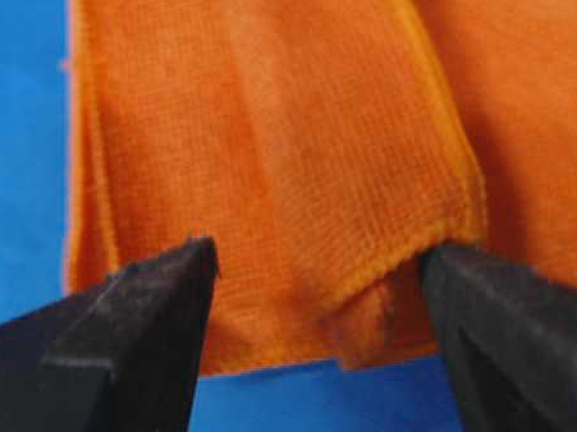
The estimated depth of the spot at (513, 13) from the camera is 195 mm.
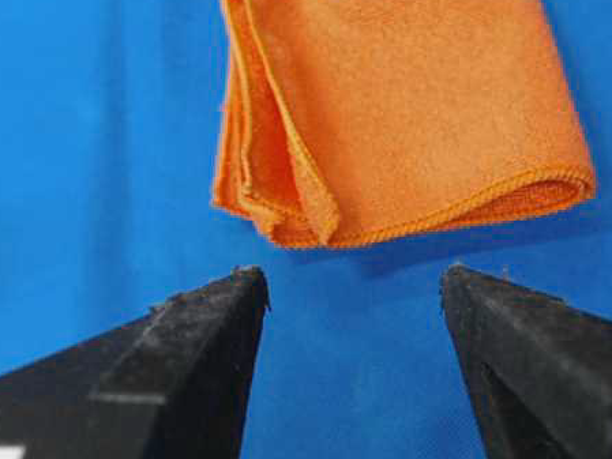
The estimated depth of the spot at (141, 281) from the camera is 346 mm.
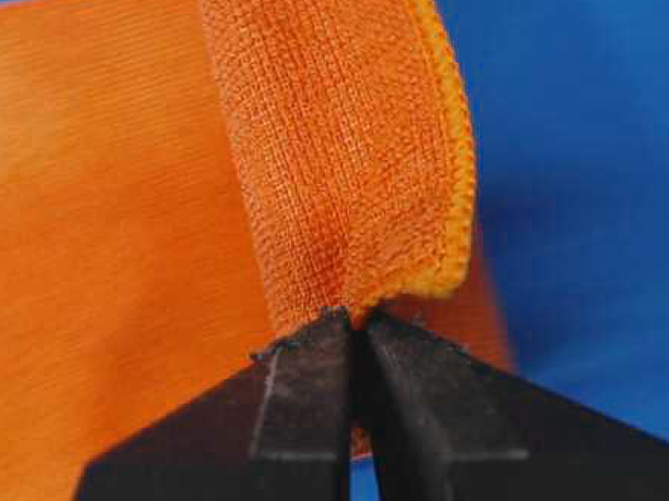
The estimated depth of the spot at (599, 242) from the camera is 265 mm.
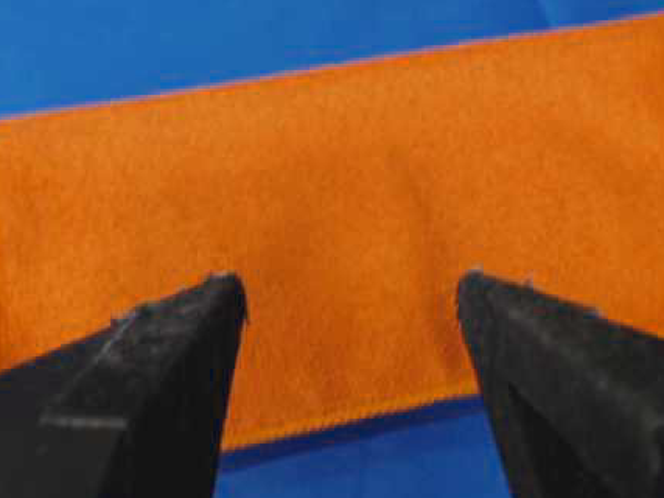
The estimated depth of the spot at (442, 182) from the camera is 372 mm.
